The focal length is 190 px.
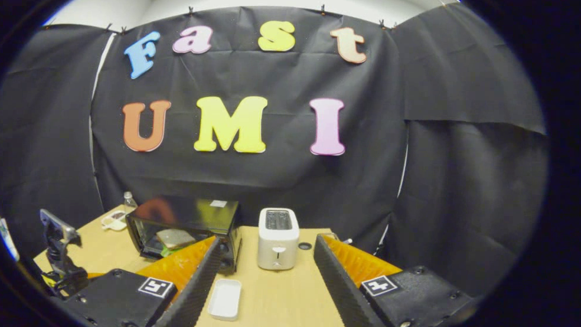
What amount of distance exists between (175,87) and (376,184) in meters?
1.166

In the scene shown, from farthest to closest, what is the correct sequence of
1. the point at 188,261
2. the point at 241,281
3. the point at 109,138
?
1. the point at 109,138
2. the point at 241,281
3. the point at 188,261

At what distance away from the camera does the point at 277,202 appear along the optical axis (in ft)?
2.881

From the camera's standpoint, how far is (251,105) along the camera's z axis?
2.716 feet

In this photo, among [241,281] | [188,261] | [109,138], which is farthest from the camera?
[109,138]

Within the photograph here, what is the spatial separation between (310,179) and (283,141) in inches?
9.16

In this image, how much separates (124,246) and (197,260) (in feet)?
2.349

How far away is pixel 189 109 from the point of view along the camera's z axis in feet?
2.581

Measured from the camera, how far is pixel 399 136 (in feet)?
2.909

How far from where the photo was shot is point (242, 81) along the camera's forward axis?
0.804 metres

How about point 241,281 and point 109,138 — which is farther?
point 109,138

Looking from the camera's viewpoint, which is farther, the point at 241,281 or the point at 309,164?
the point at 309,164

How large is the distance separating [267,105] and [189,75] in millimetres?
448

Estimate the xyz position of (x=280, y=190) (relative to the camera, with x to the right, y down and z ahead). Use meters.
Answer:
(-0.043, 0.141, 0.869)

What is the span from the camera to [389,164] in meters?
0.894

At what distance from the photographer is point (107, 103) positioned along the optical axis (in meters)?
0.605

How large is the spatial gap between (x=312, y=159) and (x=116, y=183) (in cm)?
114.7

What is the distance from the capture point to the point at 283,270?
53.0cm

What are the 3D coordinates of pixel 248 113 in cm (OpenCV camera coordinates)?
(-18.9, -26.7, 83.1)

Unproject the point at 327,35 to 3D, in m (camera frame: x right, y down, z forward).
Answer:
(0.239, -0.787, 0.792)

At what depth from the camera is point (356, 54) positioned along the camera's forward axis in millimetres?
817

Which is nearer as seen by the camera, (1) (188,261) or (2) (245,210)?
(1) (188,261)

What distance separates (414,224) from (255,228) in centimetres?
78.9
